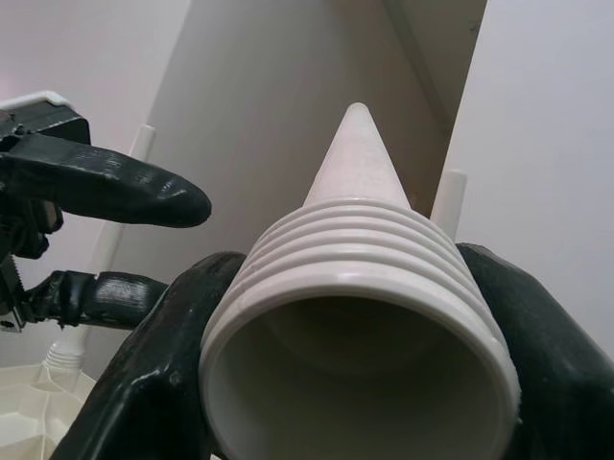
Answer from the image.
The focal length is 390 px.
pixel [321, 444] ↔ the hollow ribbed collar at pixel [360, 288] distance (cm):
3.4
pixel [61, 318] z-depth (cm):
16.9
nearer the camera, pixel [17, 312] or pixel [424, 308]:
pixel [424, 308]
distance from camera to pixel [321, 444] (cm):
6.8
